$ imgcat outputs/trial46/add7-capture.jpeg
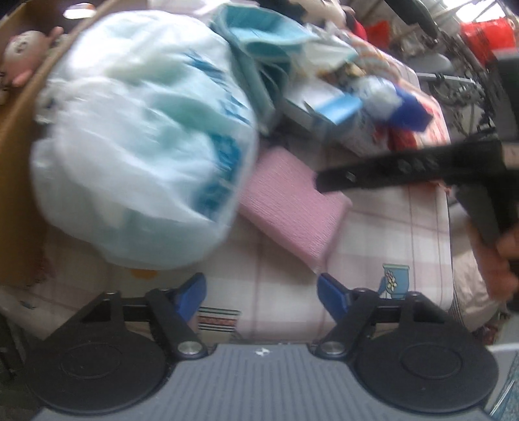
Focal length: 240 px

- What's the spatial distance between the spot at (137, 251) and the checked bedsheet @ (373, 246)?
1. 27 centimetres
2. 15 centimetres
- 1
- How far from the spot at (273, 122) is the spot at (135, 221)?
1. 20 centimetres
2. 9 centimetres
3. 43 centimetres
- 1
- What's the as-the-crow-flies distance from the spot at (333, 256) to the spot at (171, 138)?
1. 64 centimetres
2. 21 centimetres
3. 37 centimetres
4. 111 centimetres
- 2
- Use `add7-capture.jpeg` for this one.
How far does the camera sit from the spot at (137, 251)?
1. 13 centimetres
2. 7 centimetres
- 1
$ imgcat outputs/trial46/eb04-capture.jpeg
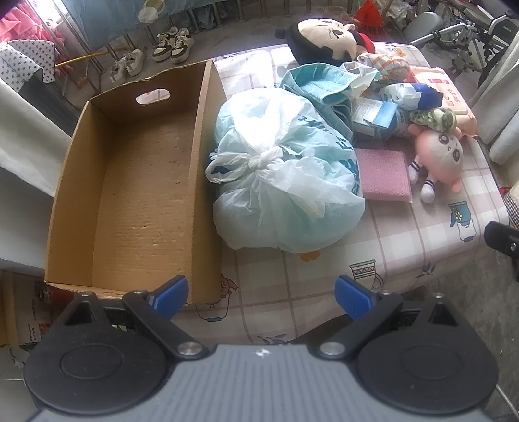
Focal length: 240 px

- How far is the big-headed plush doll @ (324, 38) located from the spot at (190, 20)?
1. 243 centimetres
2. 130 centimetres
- 2
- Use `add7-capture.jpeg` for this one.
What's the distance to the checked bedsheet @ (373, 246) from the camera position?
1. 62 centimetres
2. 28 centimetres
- 2
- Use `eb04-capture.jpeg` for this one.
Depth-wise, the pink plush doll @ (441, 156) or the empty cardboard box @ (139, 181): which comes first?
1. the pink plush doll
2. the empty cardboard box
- 1
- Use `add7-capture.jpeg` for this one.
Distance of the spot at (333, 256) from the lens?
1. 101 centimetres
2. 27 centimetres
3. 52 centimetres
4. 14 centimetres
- 2
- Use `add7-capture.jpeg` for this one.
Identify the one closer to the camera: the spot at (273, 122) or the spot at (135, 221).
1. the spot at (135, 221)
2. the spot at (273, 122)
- 1
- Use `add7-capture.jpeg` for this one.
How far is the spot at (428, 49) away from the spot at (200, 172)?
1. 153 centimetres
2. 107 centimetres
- 1
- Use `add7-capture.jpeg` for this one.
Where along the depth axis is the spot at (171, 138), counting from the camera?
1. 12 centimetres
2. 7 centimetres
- 1
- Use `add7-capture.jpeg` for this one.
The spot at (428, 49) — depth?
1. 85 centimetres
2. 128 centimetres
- 1
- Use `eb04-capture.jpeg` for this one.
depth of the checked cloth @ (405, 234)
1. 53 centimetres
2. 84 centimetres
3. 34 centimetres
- 3
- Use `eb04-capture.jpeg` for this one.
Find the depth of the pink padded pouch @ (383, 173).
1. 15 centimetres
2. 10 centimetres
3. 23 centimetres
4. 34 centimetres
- 4
